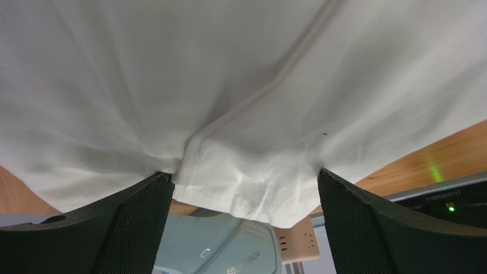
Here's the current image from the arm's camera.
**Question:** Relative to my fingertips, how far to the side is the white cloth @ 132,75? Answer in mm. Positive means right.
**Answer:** -35

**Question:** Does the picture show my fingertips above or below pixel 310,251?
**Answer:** above

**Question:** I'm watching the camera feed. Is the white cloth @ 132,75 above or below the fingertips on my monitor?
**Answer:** above

